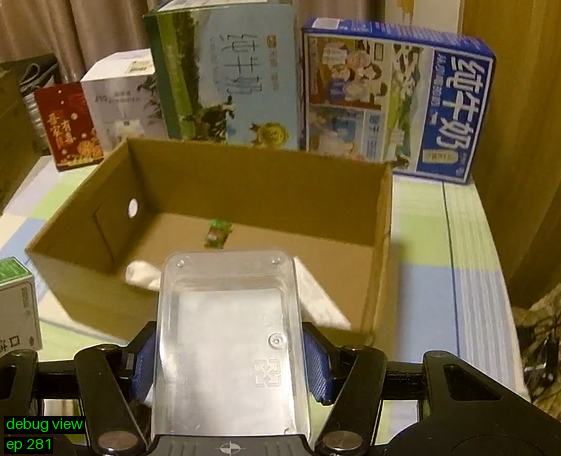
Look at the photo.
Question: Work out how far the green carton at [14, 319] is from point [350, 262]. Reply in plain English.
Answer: It comes to 38.0cm.

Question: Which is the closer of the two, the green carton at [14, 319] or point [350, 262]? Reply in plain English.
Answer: Pretty sure it's the green carton at [14, 319].

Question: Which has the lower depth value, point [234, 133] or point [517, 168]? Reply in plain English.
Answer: Point [234, 133] is closest.

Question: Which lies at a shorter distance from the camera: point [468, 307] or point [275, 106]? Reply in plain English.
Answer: Pretty sure it's point [468, 307].

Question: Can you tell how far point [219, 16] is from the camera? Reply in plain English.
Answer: That's 43.6cm.

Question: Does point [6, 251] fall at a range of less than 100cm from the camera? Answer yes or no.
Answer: yes

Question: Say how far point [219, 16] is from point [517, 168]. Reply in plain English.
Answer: They're about 60.7cm apart.

